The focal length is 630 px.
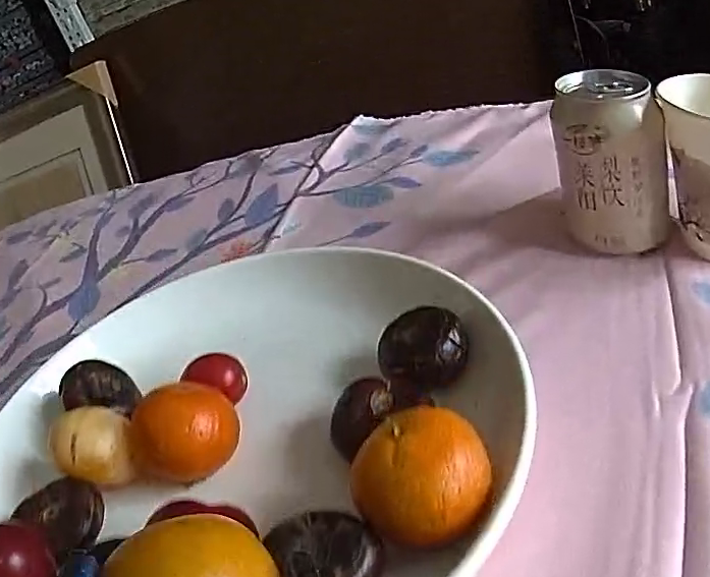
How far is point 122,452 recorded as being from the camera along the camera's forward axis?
0.239 meters

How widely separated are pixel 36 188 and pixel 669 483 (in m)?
1.284

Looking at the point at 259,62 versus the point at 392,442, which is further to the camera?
the point at 259,62

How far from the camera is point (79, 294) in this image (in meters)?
0.451

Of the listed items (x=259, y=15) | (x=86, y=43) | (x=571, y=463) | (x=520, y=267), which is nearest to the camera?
(x=571, y=463)

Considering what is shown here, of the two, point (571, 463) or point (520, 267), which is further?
point (520, 267)

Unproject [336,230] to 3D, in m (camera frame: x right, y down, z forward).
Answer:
(-0.011, -0.039, 0.420)

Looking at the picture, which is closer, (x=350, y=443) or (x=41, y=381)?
(x=350, y=443)

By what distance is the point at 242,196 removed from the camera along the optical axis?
49.5cm

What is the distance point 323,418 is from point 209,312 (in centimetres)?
10.5

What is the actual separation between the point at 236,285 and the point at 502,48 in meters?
0.849

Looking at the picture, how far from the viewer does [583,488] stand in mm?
214

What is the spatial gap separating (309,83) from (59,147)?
514mm

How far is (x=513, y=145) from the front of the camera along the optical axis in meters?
0.463

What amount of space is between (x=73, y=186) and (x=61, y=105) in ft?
0.570

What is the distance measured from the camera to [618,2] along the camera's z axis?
86.5 cm

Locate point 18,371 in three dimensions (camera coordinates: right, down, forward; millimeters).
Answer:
(-224, 51, 376)

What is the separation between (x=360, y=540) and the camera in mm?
183

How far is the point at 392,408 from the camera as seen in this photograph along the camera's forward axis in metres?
0.237

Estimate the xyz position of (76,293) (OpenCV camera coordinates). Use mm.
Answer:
(-214, 0, 455)

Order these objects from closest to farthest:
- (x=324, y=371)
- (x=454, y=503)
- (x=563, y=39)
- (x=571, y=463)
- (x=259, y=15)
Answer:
(x=454, y=503) → (x=571, y=463) → (x=324, y=371) → (x=563, y=39) → (x=259, y=15)

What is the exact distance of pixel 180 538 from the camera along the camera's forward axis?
0.338ft

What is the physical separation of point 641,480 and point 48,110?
123.9 centimetres
